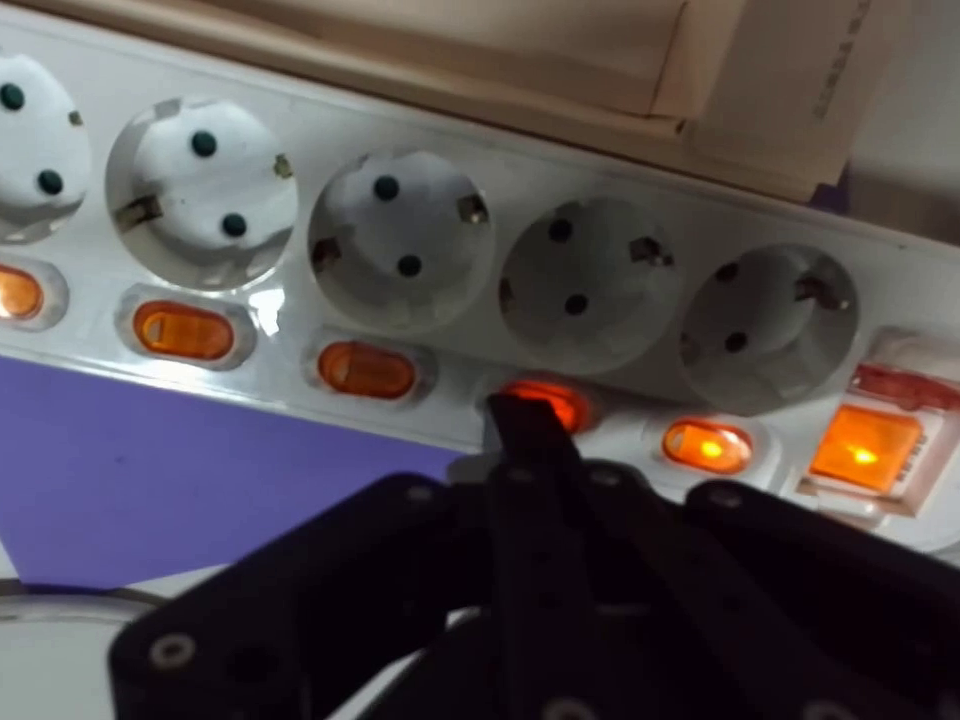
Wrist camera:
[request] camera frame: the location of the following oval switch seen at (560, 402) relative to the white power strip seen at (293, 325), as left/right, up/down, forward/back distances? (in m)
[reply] right 0.061 m, down 0.018 m and forward 0.005 m
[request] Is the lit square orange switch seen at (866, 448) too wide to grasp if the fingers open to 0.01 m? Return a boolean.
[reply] true
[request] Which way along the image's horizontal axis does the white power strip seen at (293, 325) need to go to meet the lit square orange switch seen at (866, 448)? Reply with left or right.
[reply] right
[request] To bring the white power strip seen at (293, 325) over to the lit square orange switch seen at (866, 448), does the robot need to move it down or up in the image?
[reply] down
